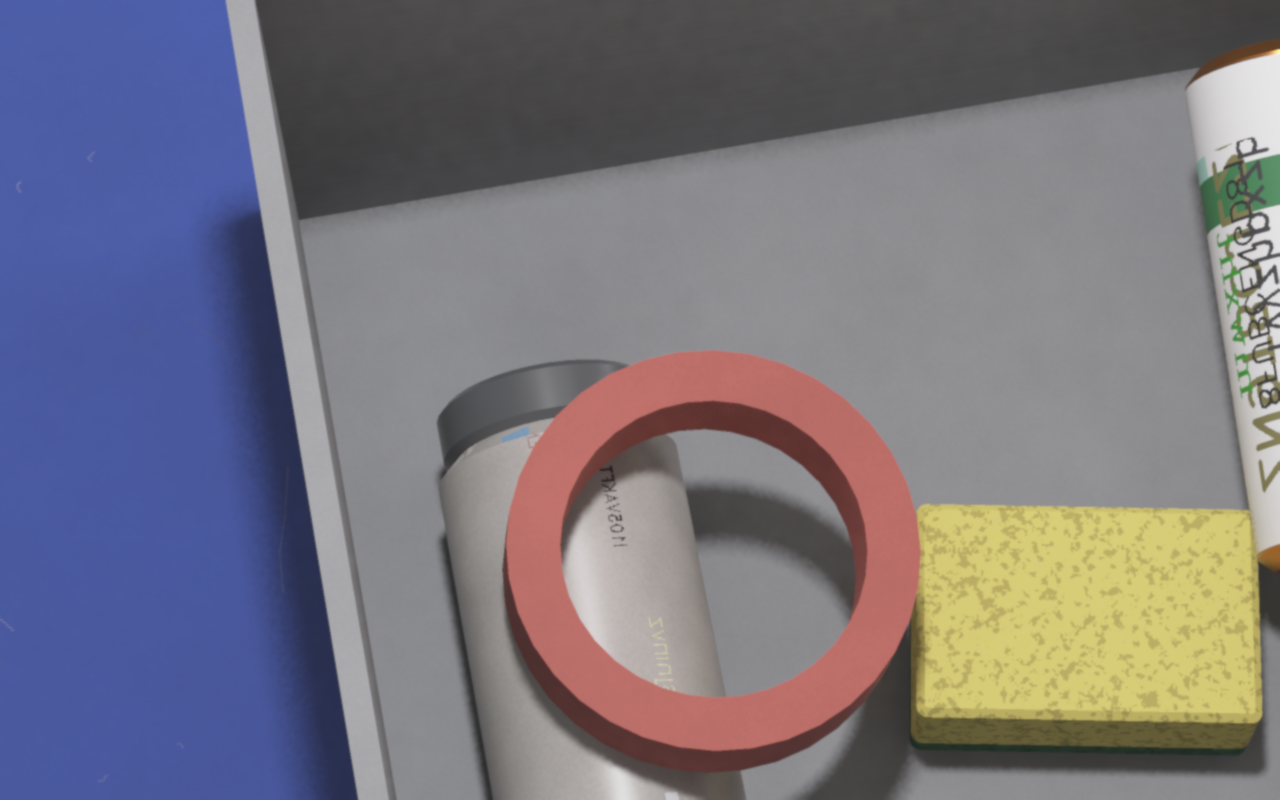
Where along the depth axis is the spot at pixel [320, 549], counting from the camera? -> ~985 mm
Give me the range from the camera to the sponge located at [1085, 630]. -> ~1116 mm
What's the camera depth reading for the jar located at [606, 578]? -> ~1092 mm
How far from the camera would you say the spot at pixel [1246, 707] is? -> ~1109 mm
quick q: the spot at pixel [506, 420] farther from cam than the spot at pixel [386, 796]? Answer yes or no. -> yes
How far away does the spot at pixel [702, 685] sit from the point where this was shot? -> ~1094 mm
